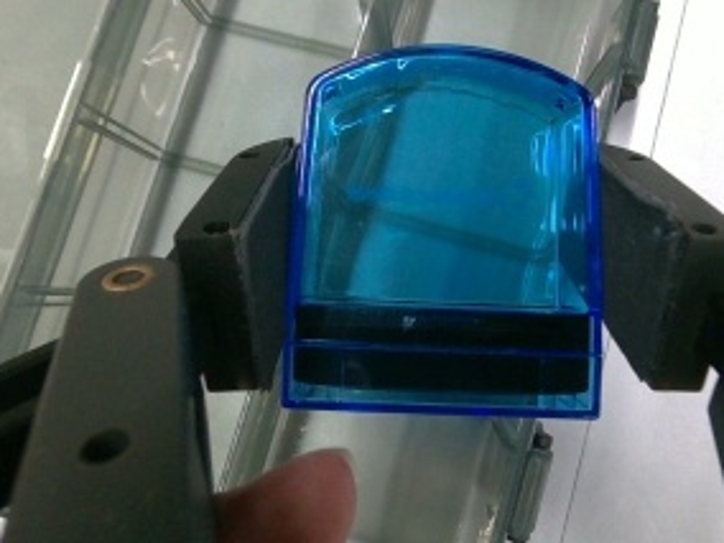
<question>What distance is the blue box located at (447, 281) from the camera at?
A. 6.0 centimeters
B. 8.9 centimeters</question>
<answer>B</answer>
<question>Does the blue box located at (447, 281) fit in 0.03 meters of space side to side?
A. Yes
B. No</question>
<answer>B</answer>
